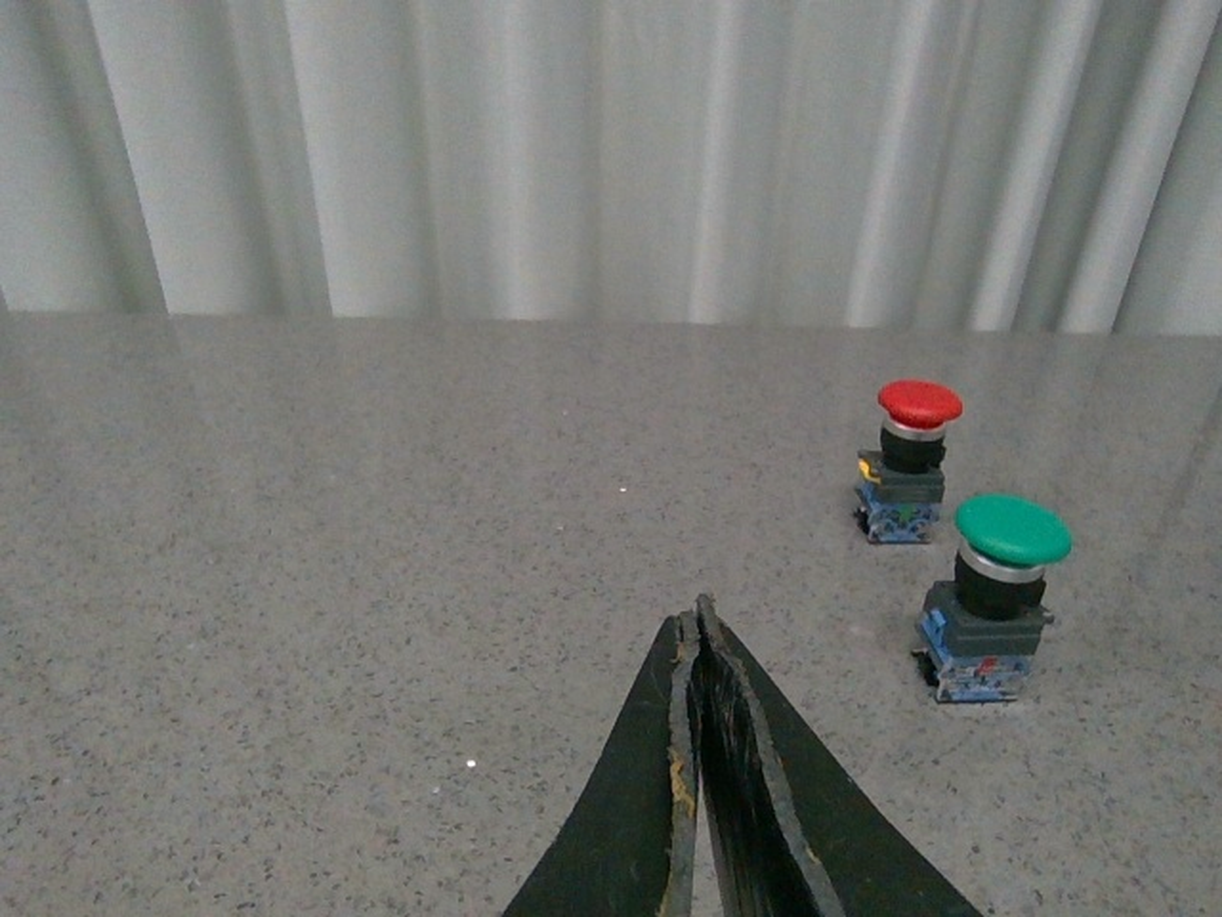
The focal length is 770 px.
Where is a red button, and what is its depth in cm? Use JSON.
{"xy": [919, 402], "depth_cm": 35.3}
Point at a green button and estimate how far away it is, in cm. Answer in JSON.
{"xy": [1012, 530], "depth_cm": 26.0}
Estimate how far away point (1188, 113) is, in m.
0.606
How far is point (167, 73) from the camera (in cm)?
60.9
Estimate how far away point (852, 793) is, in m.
0.068
